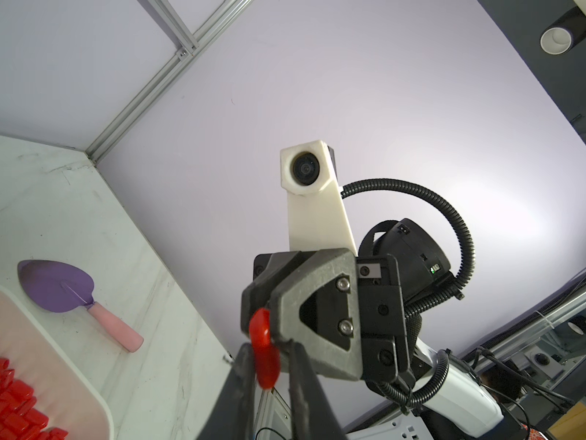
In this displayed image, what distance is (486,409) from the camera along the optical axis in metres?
0.328

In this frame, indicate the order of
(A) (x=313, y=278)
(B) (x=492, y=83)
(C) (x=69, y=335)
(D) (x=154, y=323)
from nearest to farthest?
(A) (x=313, y=278) → (C) (x=69, y=335) → (D) (x=154, y=323) → (B) (x=492, y=83)

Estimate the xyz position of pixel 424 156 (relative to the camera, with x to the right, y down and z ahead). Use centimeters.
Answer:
(31.3, -14.4, 61.7)

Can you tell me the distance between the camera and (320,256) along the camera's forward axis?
0.145 metres

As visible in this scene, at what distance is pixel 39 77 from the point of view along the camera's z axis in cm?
42.8

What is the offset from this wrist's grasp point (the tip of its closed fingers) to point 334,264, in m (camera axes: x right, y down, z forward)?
(0.029, -0.027, 0.040)

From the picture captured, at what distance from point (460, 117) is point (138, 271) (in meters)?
0.809

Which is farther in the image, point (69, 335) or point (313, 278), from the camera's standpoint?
point (69, 335)

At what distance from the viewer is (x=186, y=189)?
66.2 cm

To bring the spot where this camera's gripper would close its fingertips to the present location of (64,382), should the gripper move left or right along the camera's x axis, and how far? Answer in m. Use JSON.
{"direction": "left", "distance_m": 0.254}

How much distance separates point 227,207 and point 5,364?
0.469 metres

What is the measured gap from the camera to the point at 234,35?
0.612 m

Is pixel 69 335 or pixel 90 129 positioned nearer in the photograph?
pixel 69 335

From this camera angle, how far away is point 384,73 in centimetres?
60.2

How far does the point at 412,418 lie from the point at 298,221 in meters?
0.404

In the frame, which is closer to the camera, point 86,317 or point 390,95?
point 86,317

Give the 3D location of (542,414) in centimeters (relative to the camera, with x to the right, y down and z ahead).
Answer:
(43.2, 31.6, 46.5)

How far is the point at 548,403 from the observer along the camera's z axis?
0.472m

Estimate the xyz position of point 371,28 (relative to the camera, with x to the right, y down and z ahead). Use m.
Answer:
(0.183, -0.423, 0.592)

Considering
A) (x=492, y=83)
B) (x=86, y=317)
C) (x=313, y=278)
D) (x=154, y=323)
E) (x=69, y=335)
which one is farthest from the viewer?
(x=492, y=83)

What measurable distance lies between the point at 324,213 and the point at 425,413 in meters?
0.398

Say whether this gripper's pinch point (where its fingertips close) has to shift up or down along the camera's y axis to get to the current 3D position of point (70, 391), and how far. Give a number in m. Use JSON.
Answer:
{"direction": "down", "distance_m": 0.134}

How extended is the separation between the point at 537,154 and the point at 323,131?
485 millimetres

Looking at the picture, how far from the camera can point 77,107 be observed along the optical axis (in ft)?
1.733

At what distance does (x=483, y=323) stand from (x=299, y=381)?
0.770 metres

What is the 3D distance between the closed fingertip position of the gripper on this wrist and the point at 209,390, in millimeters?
522

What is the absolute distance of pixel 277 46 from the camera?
609 millimetres
